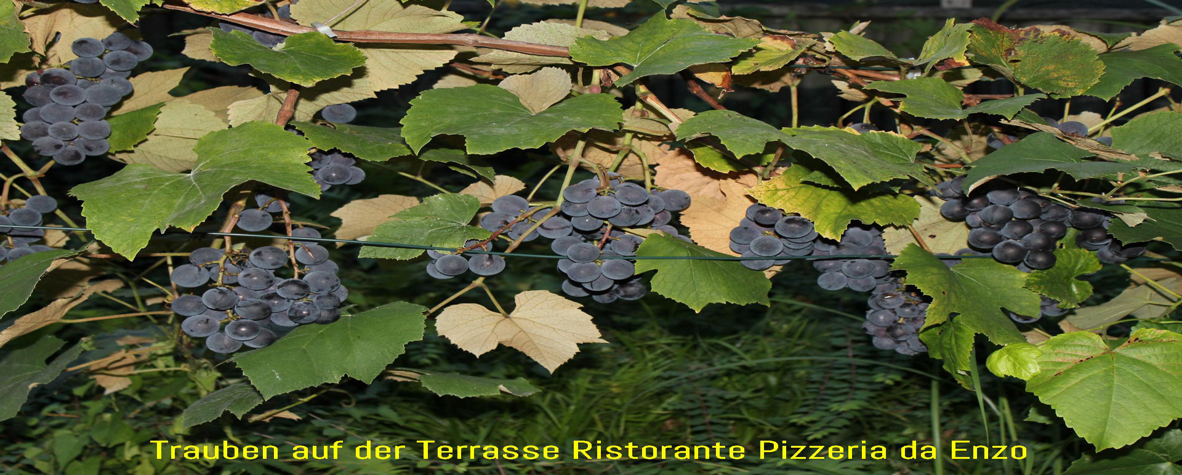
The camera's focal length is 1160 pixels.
max dimension of the green grape leaf seen at (192,190): 5.3 inches
